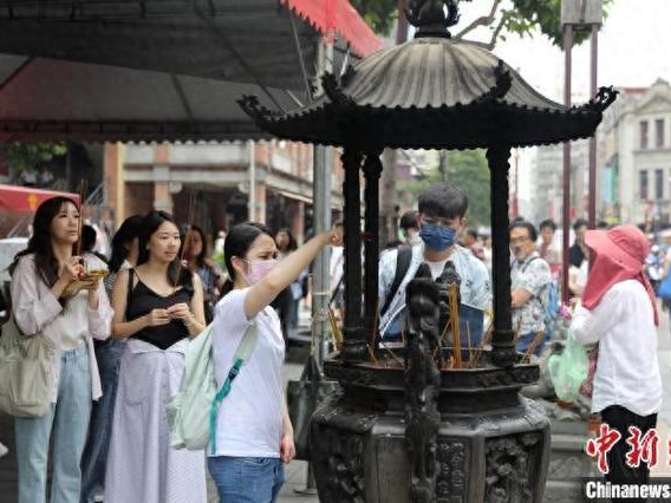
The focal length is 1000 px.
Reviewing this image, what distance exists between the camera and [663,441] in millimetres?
7708

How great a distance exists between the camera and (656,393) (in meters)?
5.71

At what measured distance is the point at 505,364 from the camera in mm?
4492

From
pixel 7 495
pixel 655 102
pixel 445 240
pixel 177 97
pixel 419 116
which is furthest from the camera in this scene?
pixel 655 102

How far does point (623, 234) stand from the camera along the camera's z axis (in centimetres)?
574

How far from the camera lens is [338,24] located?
6918 mm

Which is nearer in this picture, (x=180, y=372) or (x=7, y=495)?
(x=180, y=372)

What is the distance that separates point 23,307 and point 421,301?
253 centimetres

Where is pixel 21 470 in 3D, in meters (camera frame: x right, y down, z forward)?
(-1.73, 1.21, 5.57)

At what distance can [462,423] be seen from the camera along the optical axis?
13.8 feet

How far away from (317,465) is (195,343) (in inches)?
31.0

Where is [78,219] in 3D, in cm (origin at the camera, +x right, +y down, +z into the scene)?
(-150, -19, 587)

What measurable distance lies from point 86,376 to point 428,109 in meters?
2.85

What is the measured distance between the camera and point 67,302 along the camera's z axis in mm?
5767

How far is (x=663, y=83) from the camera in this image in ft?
220

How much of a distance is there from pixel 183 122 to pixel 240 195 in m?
26.0

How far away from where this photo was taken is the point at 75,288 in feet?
18.4

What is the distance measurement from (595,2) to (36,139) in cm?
641

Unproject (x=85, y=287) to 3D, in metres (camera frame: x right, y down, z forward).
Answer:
(-1.40, 0.20, 5.62)

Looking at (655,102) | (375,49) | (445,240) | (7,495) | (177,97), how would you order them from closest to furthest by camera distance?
1. (445,240)
2. (7,495)
3. (375,49)
4. (177,97)
5. (655,102)

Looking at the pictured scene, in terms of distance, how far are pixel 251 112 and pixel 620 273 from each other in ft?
8.04

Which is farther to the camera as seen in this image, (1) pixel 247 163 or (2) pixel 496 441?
(1) pixel 247 163

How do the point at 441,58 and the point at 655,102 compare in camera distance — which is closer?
the point at 441,58
